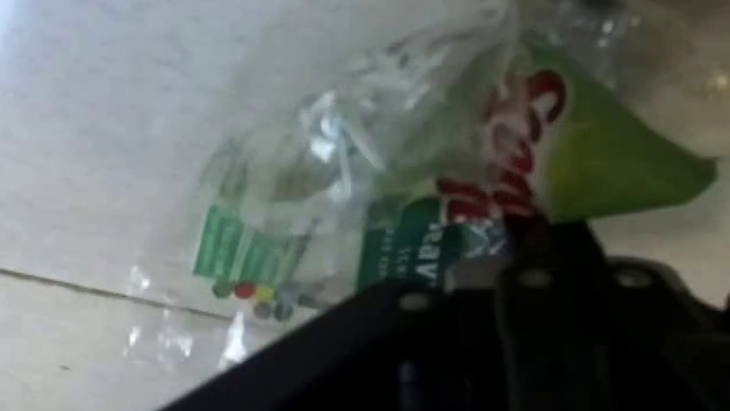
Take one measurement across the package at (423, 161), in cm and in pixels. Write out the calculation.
Actual size ≈ 13.4 cm
Endpoints: (137, 263), (715, 58)
Size in pixels = √((715 - 137)² + (263 - 58)²) = 613 px
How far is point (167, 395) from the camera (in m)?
0.23
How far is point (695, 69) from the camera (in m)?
0.18
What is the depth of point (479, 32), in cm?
16.1
